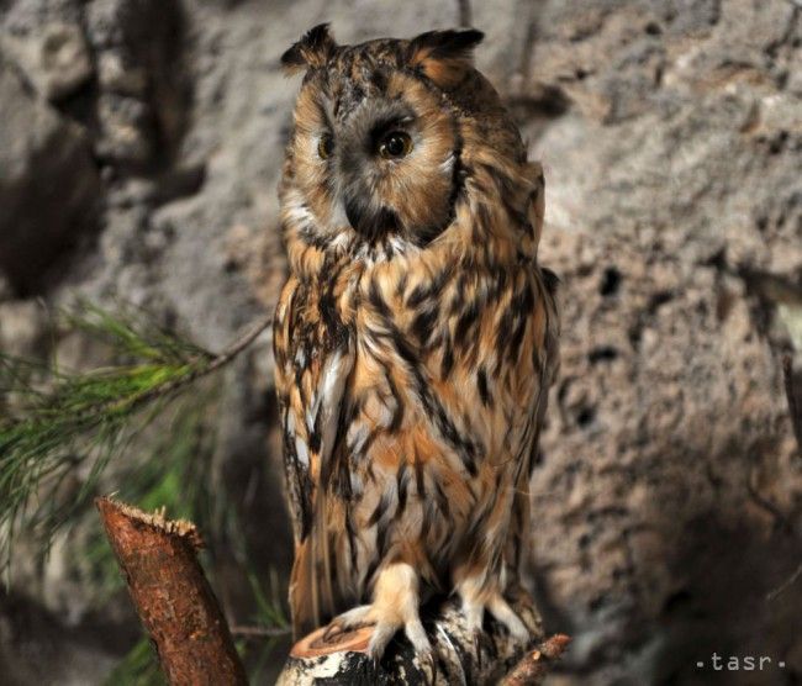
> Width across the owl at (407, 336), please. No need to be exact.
About 147 mm across.
